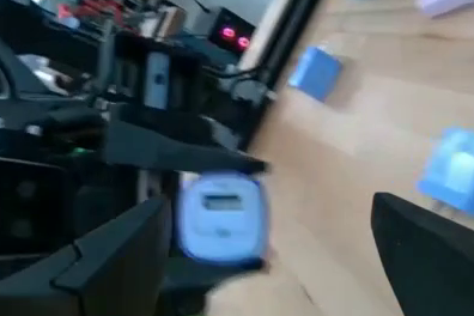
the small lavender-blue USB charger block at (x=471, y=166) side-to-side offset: Right: 152 mm.
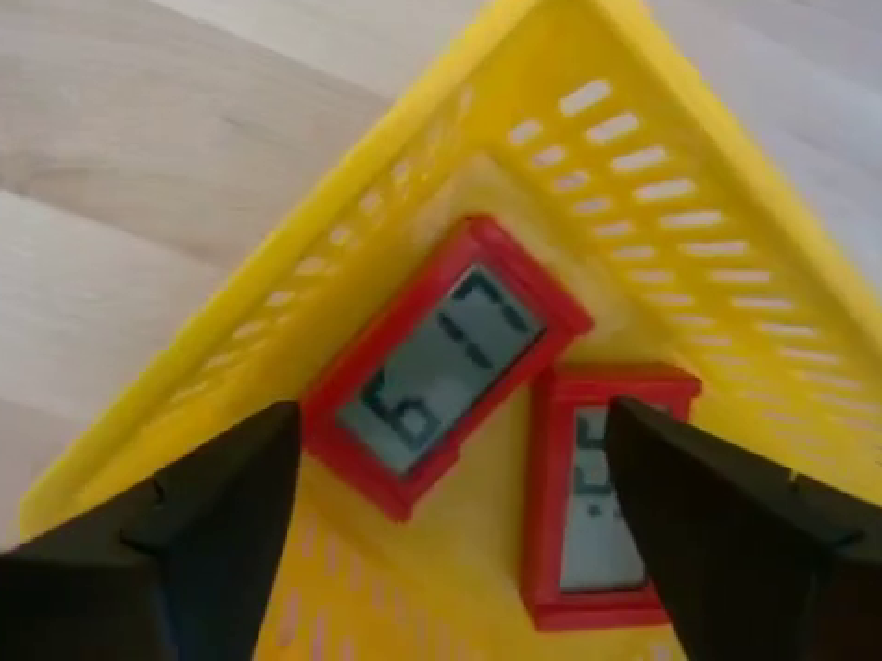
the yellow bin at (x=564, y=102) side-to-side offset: Right: 17 mm.
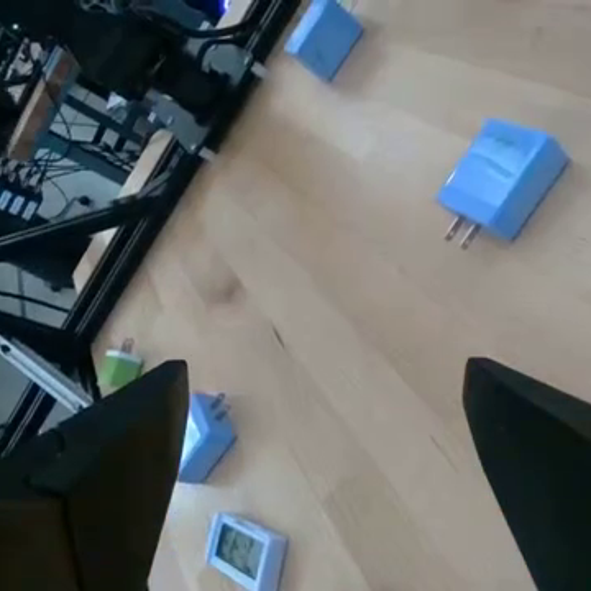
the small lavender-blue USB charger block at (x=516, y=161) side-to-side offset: Right: 112 mm.
